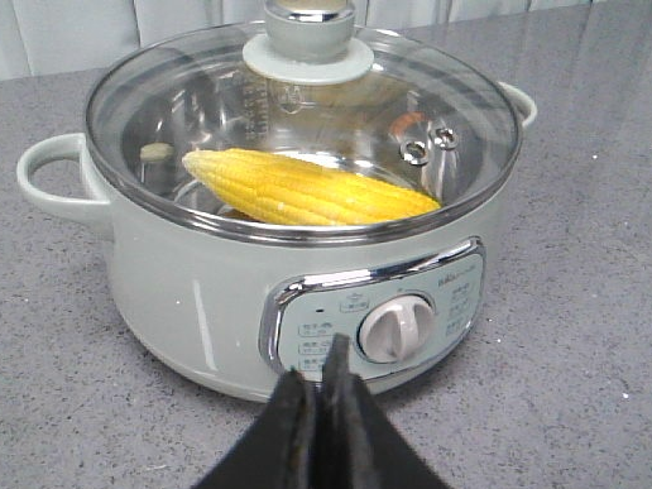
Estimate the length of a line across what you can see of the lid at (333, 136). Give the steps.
Actual size ≈ 22.7 cm
Edges: (85, 124), (518, 146)
Apparent size = √((518 - 85)² + (146 - 124)²) = 434 px
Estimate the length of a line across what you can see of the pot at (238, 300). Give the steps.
Actual size ≈ 23.8 cm
Edges: (89, 100), (481, 298)
Apparent size = √((481 - 89)² + (298 - 100)²) = 439 px
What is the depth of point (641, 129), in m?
0.636
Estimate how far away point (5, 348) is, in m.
0.384
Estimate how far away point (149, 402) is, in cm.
35.9
